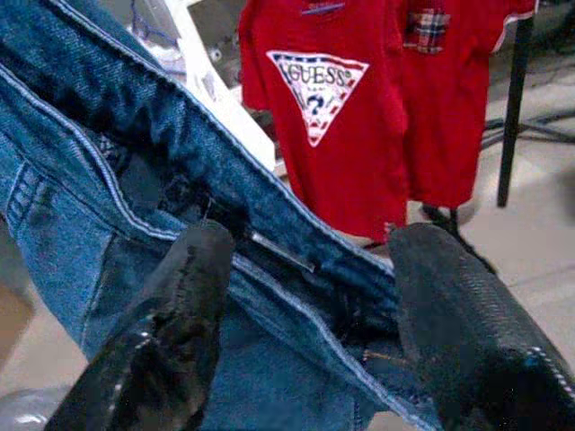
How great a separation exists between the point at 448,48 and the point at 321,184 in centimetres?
36.8

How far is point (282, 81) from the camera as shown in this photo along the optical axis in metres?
0.748

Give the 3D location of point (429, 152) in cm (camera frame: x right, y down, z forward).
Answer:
(30.1, -12.6, 76.7)

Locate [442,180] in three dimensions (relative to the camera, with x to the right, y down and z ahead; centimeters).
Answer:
(34.5, -6.8, 80.3)

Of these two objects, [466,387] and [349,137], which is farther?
[349,137]

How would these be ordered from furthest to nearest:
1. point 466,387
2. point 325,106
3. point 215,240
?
point 325,106 > point 215,240 > point 466,387

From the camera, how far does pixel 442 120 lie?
735mm

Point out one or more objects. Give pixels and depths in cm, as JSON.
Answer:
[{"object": "red T-shirt", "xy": [328, 99], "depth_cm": 71.7}]

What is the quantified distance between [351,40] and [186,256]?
0.642 meters

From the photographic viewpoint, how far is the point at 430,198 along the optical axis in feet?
2.758

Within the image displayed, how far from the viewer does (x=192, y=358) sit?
6.7 cm

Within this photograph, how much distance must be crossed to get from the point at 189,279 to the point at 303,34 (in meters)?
0.693

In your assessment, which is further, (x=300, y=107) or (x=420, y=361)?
(x=300, y=107)

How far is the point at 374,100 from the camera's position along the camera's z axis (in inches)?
26.13

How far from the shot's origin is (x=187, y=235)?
0.283 feet

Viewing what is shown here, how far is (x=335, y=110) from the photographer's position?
0.722 metres

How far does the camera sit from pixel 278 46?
28.13 inches
